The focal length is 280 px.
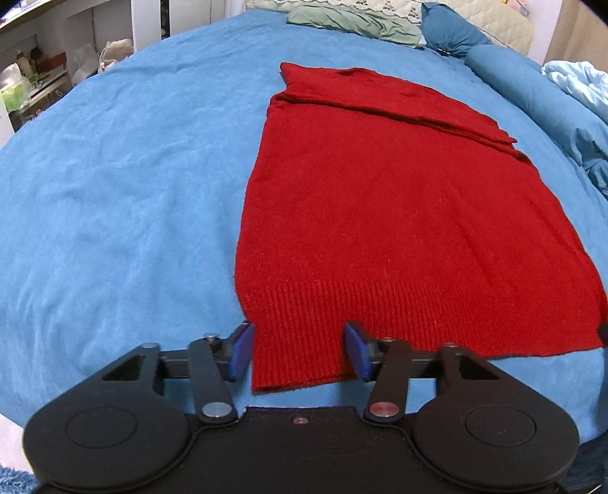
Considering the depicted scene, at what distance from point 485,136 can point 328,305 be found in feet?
1.344

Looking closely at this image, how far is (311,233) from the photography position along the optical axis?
0.603 ft

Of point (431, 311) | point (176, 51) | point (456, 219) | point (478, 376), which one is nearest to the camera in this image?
point (478, 376)

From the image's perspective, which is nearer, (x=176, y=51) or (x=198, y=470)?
(x=198, y=470)

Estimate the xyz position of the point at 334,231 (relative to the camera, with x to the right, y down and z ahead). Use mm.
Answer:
(23, -22, 188)

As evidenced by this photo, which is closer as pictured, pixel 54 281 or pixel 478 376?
pixel 478 376

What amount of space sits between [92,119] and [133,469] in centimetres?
39.9

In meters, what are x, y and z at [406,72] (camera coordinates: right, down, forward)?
(0.258, -0.466, 0.540)

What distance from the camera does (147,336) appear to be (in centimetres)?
13.5

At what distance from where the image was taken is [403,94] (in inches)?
15.78

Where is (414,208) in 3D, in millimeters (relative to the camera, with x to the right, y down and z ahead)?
(93, -46, 215)

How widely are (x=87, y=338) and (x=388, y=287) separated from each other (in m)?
0.180

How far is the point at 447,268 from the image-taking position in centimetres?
18.1

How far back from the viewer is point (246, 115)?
0.925 feet

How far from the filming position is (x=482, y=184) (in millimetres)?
258

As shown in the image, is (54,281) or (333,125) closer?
(54,281)

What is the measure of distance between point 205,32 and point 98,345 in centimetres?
91.9

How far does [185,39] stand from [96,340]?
2.615ft

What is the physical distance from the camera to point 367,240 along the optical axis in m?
0.186

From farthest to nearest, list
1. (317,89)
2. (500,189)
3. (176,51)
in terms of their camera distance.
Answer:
(176,51) → (317,89) → (500,189)

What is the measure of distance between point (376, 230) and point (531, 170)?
14.78 inches

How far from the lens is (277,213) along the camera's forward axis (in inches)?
7.51

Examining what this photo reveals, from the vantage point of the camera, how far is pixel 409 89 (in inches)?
16.66
